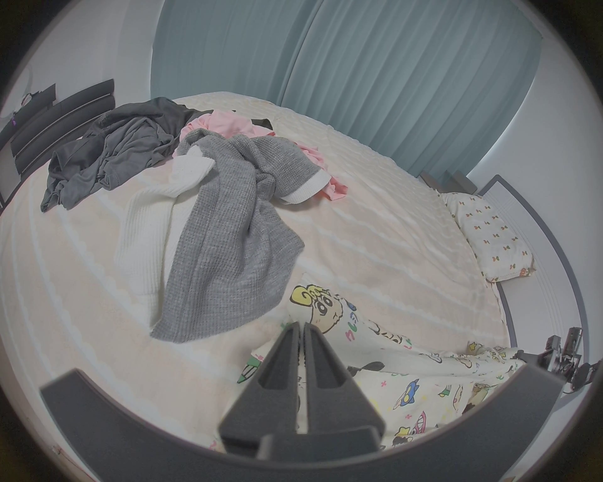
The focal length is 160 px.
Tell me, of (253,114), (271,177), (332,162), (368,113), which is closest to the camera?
(271,177)

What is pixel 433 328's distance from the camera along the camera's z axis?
221 mm

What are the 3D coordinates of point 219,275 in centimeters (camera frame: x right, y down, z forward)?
(-7.5, 3.2, 14.0)

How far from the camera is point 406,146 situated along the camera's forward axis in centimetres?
103.8

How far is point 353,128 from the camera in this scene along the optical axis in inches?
41.57

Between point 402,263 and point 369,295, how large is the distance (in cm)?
12.7

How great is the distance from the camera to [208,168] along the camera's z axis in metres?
0.146

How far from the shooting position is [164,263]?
114 mm

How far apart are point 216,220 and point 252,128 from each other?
24.1 centimetres

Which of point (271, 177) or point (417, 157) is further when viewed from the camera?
point (417, 157)

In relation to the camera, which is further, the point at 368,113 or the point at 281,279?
the point at 368,113

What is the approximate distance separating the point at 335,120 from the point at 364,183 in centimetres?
95.0

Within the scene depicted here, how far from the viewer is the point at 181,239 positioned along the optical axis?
12.1cm

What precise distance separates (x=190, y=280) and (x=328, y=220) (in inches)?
9.31

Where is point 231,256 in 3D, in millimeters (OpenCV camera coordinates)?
(-64, 15, 144)

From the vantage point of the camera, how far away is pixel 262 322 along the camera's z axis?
15.8 cm

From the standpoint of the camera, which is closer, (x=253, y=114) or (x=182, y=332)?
(x=182, y=332)

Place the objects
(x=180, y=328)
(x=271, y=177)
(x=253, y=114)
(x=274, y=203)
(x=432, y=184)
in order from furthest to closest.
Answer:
(x=432, y=184)
(x=253, y=114)
(x=274, y=203)
(x=271, y=177)
(x=180, y=328)

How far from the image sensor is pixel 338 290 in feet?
0.684

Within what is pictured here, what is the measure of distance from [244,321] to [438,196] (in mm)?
1258

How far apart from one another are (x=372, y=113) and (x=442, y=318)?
1309mm

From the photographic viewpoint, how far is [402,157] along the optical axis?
111.2 cm

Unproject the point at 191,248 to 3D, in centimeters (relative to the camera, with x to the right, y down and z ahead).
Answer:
(-9.3, 0.7, 12.3)
